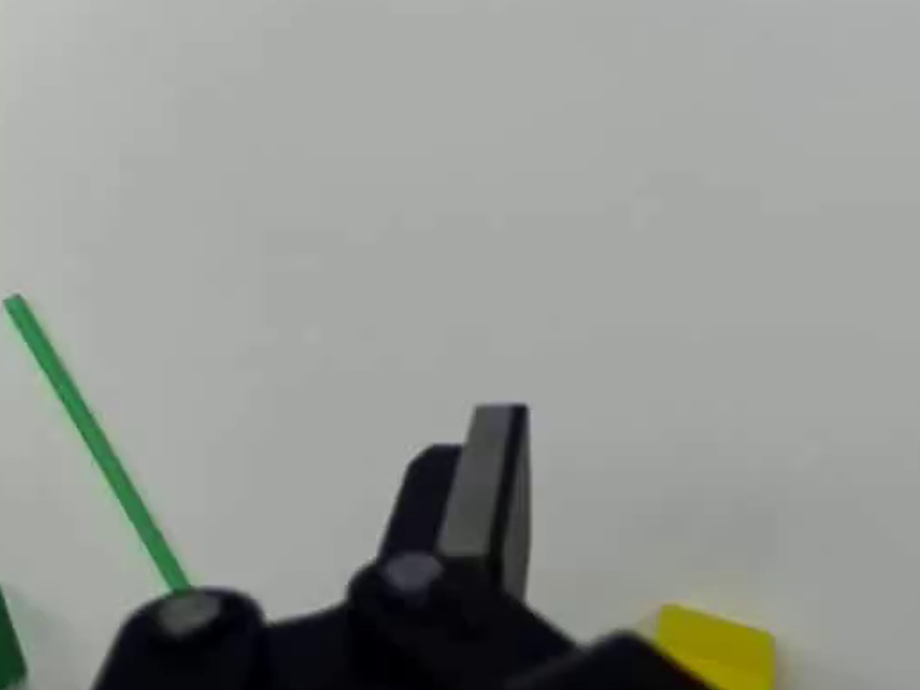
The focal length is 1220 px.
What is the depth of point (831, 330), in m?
0.52
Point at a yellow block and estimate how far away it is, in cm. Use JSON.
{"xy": [724, 651], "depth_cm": 51.7}
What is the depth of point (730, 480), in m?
0.54
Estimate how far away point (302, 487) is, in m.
0.56
